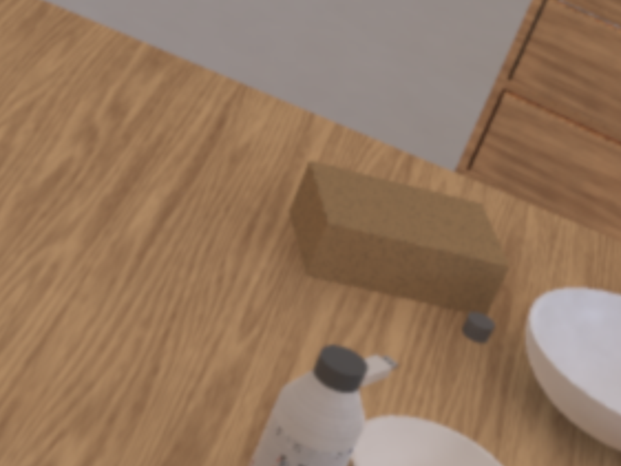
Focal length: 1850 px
### So which is further, the bottle at column 306, row 449 or pixel column 186, row 341?
pixel column 186, row 341

### How far does the camera sit from pixel column 235, row 193? (Unit: feet) Roughly is fine.
5

### Order pixel column 493, row 206 and pixel column 597, row 431 by distance to the camera: which is closest?
pixel column 597, row 431

### What's the depth of pixel column 619, row 301 in this frame? (Unit: feet) Roughly is fine.
5

### Can you tell how far pixel column 173, row 460 is from the camera? (Unit: feet) Roughly is fine.
4

